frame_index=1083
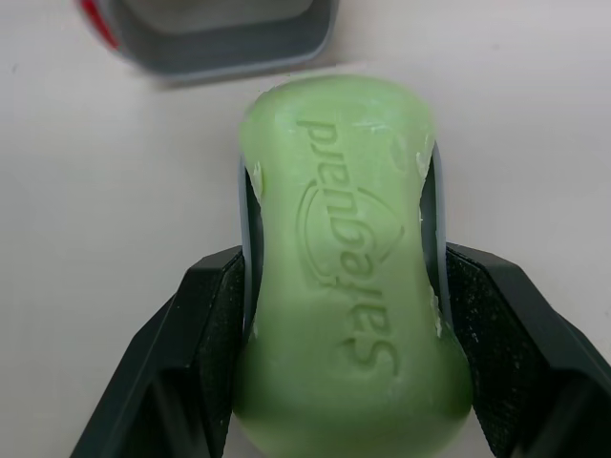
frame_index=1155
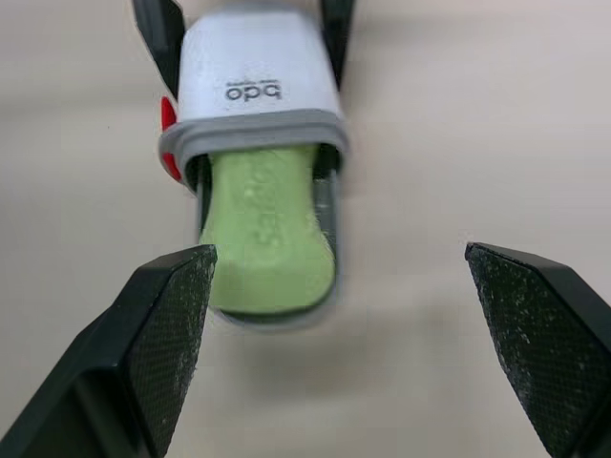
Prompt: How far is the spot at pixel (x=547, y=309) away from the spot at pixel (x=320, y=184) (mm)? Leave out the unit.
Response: 89

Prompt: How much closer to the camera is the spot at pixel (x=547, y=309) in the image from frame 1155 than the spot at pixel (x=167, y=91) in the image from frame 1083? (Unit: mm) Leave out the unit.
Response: 50

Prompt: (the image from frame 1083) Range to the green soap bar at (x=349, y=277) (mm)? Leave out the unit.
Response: 72

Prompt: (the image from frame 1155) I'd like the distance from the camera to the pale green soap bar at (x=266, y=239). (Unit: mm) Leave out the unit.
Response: 118

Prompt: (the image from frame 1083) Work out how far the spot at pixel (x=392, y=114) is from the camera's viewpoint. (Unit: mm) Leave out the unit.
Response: 85

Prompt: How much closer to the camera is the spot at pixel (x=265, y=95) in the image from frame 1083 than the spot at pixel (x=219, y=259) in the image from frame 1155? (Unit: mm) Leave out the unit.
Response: 25

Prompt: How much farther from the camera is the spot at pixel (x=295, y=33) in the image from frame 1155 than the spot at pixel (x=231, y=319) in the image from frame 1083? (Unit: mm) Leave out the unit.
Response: 67

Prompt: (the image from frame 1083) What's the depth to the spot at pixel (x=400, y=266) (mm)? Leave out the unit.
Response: 74

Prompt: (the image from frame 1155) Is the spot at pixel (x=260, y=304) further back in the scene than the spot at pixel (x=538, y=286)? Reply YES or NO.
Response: YES.

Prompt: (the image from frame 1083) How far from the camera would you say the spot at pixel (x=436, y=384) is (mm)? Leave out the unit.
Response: 69

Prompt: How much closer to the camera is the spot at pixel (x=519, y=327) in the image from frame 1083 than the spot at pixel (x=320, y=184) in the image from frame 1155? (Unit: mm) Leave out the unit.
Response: 81

